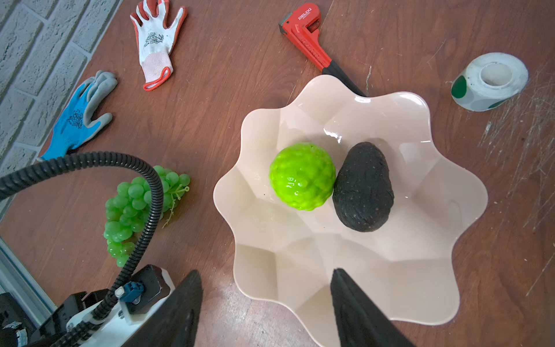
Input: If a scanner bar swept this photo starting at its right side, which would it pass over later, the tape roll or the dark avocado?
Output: The dark avocado.
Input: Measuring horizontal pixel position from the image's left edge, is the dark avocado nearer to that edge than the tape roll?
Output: Yes.
